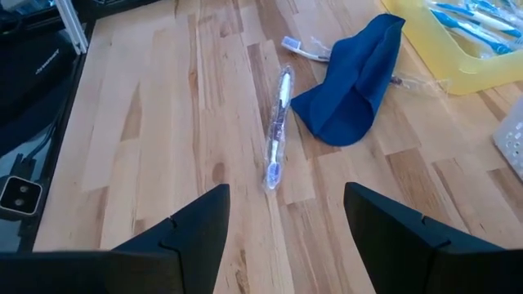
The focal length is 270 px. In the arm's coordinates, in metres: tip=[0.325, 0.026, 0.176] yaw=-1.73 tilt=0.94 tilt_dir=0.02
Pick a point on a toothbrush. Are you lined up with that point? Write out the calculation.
Toothbrush: at (462, 28)
Where the gripper would land if it went straight down: (321, 262)
Error right in the image ≈ 0.208 m
Error up in the image ≈ 0.267 m
Image right, in the arm's axes = (cos(yaw), sin(yaw)) = (cos(-1.73), sin(-1.73)) = (-0.159, -0.987)
Image up, in the arm's axes = (-sin(yaw), cos(yaw)) = (0.987, -0.159)
Move = error right * image right + error up * image up = 0.208 * (-0.159, -0.987) + 0.267 * (0.987, -0.159) = (0.230, -0.248) m
Goal = tip + move = (0.325, 0.026) + (0.230, -0.248) = (0.555, -0.222) m
Length of the move = sqrt(0.230^2 + (-0.248)^2) = 0.338 m
Lined up (within 0.02 m)? 0.338 >= 0.02, so no
